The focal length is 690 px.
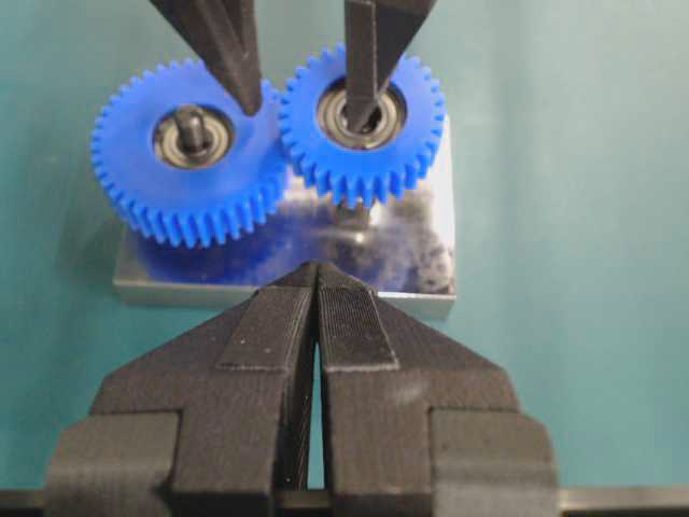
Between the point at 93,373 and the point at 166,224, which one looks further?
the point at 93,373

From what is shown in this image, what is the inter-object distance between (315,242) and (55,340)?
11.5cm

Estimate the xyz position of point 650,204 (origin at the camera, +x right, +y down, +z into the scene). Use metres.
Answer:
(0.148, -0.023, 0.317)

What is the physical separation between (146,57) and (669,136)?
267mm

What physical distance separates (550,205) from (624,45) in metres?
0.115

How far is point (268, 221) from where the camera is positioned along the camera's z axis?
290 mm

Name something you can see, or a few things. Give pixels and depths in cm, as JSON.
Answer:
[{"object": "shaft", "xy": [356, 219], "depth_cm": 29.0}]

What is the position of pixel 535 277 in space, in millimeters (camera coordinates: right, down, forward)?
(89, 10, 299)

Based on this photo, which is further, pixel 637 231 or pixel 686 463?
pixel 637 231

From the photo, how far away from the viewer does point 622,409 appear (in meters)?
0.271

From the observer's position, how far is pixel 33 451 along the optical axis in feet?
0.859

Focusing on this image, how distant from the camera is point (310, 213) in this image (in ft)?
0.955

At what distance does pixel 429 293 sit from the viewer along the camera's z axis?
273 millimetres

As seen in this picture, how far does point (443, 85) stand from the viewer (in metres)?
0.350

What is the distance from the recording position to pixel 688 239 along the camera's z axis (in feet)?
1.012

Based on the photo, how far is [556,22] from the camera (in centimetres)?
37.2

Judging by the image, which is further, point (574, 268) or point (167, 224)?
point (574, 268)
